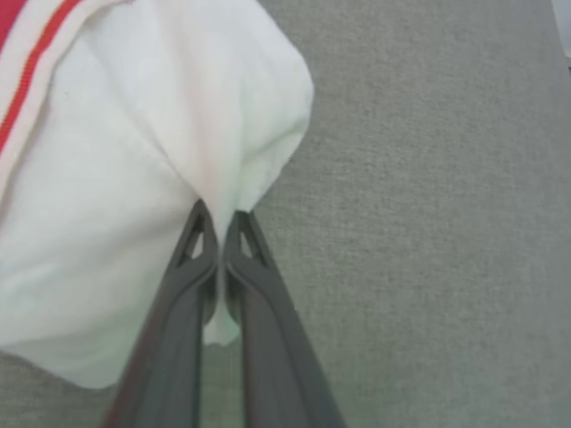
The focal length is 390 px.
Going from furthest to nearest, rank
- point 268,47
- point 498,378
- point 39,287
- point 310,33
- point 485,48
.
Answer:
point 485,48 > point 498,378 > point 310,33 > point 268,47 > point 39,287

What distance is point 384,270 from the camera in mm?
169

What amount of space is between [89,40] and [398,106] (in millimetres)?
137

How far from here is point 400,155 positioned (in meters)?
0.18

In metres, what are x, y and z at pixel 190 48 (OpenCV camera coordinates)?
(-0.032, -0.056, 0.123)

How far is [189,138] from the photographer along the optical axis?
120 millimetres

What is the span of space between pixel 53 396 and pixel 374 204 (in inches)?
5.41

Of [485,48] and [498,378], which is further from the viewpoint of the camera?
[485,48]

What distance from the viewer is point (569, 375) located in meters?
0.22

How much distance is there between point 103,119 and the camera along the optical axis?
0.385 ft

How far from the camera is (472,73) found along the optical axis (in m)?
0.22

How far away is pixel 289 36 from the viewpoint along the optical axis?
0.17 metres

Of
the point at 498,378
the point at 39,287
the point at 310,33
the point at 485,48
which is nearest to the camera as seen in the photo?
the point at 39,287

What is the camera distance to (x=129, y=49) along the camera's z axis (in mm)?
123

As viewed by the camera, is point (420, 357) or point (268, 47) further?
point (420, 357)

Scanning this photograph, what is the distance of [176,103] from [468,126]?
0.502ft

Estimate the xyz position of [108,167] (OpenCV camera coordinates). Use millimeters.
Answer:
(-57, -15, 116)

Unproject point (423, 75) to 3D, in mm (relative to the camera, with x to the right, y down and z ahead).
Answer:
(67, -69, 199)

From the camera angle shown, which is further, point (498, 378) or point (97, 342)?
point (498, 378)

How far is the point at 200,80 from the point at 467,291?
0.15m

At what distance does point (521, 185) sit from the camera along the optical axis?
0.22m

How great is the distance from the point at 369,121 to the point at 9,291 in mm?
154

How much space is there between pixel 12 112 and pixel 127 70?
0.130ft
